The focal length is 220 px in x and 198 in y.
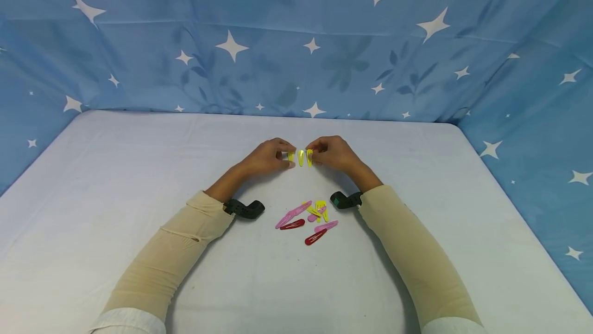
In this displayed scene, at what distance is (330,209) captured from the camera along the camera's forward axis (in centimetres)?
42.6

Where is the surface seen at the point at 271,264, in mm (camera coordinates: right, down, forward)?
(-34, 177, 355)

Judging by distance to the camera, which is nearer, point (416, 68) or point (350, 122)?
point (416, 68)

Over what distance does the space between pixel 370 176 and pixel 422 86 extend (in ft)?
1.040

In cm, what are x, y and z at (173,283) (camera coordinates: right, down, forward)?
(-16.3, 17.7, 29.9)

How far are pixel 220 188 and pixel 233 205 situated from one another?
4.0 cm

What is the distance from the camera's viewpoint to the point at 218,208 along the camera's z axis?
34.8cm

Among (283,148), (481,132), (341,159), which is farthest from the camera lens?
(481,132)

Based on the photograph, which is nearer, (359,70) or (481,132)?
(359,70)

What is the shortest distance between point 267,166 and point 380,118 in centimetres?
37.8

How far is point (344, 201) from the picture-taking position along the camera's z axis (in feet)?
1.335

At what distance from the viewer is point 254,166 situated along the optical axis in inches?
15.90

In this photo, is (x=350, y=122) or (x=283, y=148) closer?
(x=283, y=148)

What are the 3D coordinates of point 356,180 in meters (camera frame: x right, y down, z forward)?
(0.116, 0.026, 0.399)

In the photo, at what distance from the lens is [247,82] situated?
1.663 feet

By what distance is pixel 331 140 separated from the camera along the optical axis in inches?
17.72

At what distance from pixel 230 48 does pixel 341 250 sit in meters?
0.477

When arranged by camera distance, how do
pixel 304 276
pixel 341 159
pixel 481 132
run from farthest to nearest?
pixel 481 132
pixel 341 159
pixel 304 276

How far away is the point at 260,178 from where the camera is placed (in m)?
0.459

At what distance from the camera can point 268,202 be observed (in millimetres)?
428

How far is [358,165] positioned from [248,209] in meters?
0.218

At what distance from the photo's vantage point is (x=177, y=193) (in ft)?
1.418

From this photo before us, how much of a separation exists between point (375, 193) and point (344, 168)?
0.082 metres
